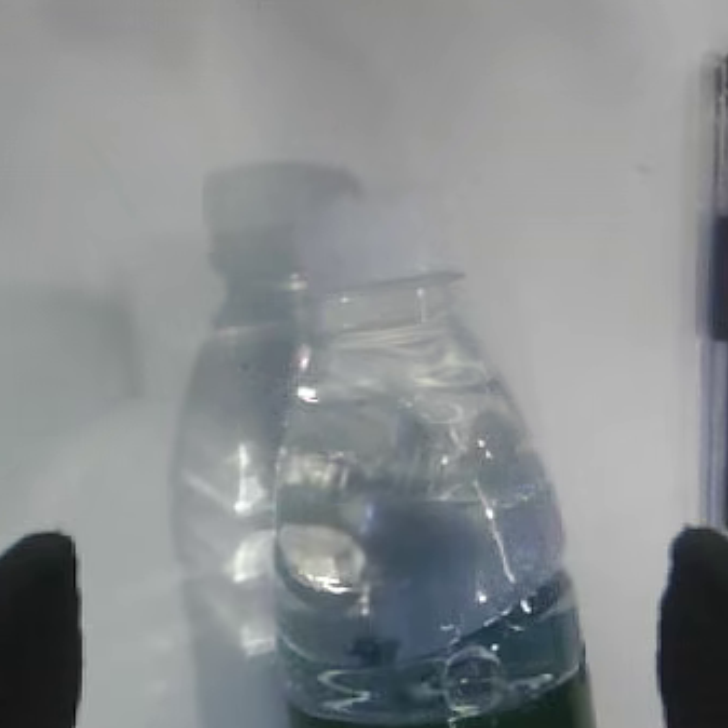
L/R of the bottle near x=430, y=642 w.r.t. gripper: right
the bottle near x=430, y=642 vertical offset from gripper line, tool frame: down 4.9 cm
